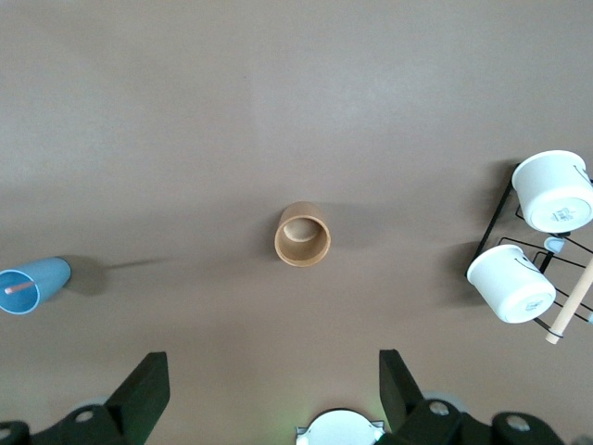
1. Any idea how far pixel column 275, row 362 is from pixel column 220, row 405, in metres? Roughly is fine.
Roughly 0.15 m
2. What's the length of the vector from pixel column 485, row 425 to pixel column 79, row 211, in metres? Roughly is fine.
Roughly 0.72 m
3. Camera distance of pixel column 554, row 428, in metres? Roughly is fine.
Roughly 0.75 m
4. How do pixel column 485, row 425 and pixel column 79, row 211 compare, which is closer to the camera?
Pixel column 485, row 425
5. what is distance of pixel column 419, row 305 to the camera
In metres, please. Roughly is fine.
Roughly 0.69 m
